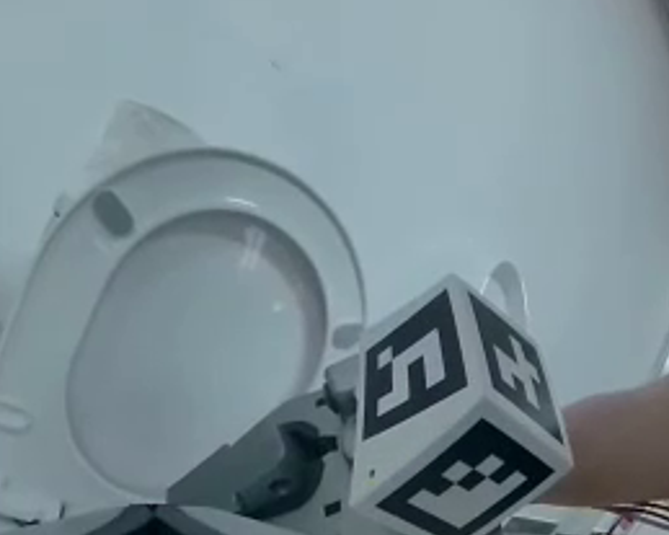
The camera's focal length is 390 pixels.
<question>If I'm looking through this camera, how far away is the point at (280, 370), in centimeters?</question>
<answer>40.0</answer>
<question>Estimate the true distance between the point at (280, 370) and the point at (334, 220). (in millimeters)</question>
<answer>160</answer>
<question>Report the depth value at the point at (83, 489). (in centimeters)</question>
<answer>28.7</answer>
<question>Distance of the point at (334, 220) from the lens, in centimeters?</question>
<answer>40.8</answer>
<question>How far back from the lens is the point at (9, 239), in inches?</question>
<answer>17.5</answer>
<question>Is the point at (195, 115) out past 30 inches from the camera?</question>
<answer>nope</answer>
